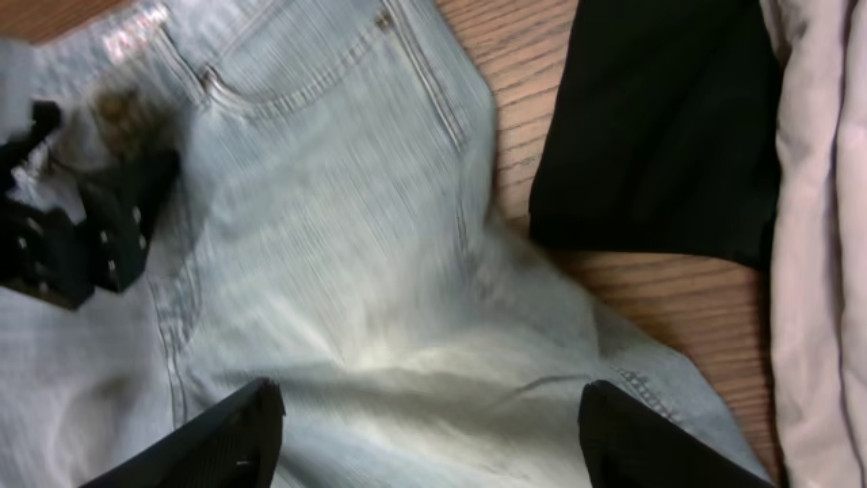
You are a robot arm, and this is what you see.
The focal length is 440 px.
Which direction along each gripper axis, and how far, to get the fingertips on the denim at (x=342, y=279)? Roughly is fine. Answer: 0.05m left; 0.06m down; 0.16m forward
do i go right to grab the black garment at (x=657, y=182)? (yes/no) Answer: yes
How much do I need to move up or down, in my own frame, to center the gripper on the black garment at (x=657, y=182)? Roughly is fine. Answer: 0.01m up
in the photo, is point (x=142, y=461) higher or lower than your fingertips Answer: lower
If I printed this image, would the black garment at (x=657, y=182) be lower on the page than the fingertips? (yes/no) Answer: no
